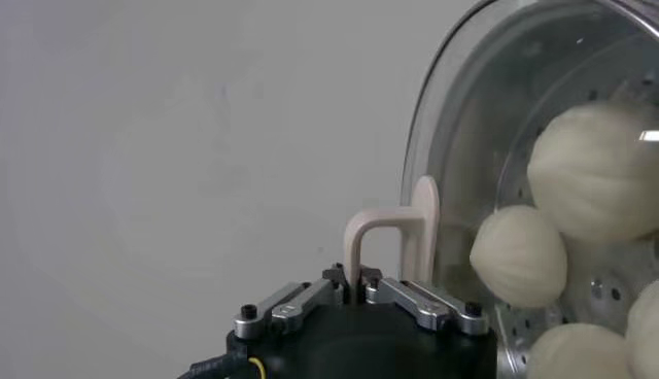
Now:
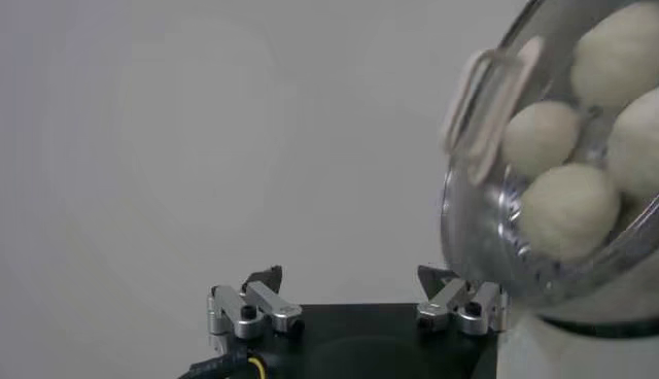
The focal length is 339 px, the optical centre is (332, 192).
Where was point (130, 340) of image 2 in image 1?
out of view
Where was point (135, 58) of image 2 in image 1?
[45, 250]
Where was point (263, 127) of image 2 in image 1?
[208, 278]
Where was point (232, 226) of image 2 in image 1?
out of view
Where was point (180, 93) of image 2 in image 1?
[106, 271]
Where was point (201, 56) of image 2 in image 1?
[115, 225]
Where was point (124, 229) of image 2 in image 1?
out of view
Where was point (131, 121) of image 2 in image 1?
[62, 318]
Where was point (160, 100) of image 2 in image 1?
[87, 286]
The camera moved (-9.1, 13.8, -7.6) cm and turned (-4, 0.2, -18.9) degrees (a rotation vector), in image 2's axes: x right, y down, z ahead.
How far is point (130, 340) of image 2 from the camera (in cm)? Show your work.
Match in image 1: out of view, so can't triangulate
Depth by eye ≈ 66.7 cm
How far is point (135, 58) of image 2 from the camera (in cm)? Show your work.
Match in image 1: (45, 250)
Lens distortion: small
Corrected for the turn = (45, 250) rotated by (4, -0.2, 18.9) degrees = (43, 130)
Parallax in x = 43 - 135 = -92 px
Pixels from centre = 43 - 332 = -289 px
Depth = (focal length · move right - pixels from centre · move ahead) / parallax = (339 · (-9.1) - (-289) · (-7.6)) / (-92) = (-3084.9 - 2196.4) / (-92) = -5281.3 / (-92) = 57.4 cm
